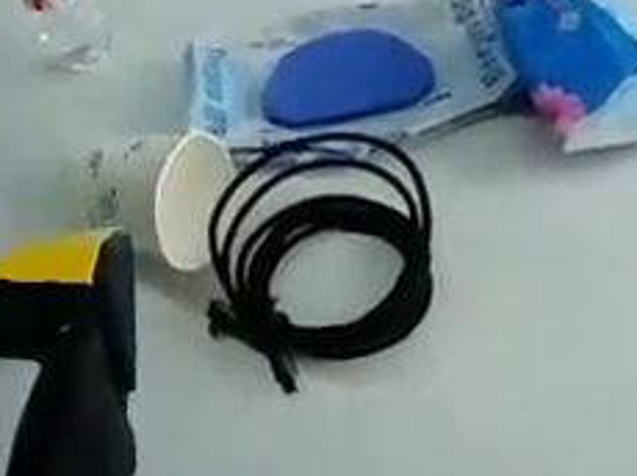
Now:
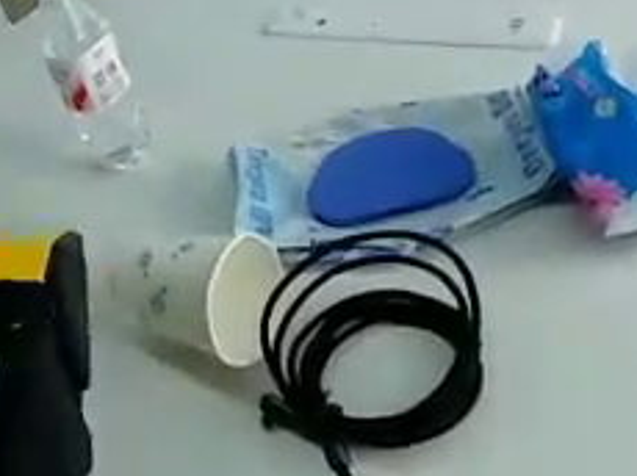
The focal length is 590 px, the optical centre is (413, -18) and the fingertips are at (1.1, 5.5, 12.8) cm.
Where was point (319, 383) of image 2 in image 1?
[268, 289]
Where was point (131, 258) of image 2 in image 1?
[82, 158]
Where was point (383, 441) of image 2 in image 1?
[330, 352]
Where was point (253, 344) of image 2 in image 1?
[201, 248]
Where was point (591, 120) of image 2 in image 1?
[554, 32]
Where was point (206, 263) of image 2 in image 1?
[155, 162]
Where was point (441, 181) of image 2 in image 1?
[399, 85]
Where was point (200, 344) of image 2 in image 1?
[148, 247]
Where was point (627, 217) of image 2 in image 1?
[586, 133]
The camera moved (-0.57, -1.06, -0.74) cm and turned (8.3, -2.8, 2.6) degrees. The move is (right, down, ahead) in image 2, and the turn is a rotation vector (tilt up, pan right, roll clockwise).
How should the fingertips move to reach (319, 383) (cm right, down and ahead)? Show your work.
Match in image 1: (268, 289)
Lens distortion: too large to triangulate
Estimated depth ≈ 25.6 cm
Right of the camera ≈ -5.0 cm
Down from the camera ≈ 21.2 cm
Offset = (right, down, depth) − fingertips = (-5.0, 21.2, 25.6) − (1.1, 5.5, 12.8) = (-6.1, 15.7, 12.8) cm
Between the fingers? no
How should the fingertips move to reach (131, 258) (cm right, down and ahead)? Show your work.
Match in image 1: (82, 158)
Lens distortion: too large to triangulate
Estimated depth ≈ 29.1 cm
Right of the camera ≈ -16.7 cm
Down from the camera ≈ 16.3 cm
Offset = (right, down, depth) − fingertips = (-16.7, 16.3, 29.1) − (1.1, 5.5, 12.8) = (-17.8, 10.8, 16.3) cm
Between the fingers? no
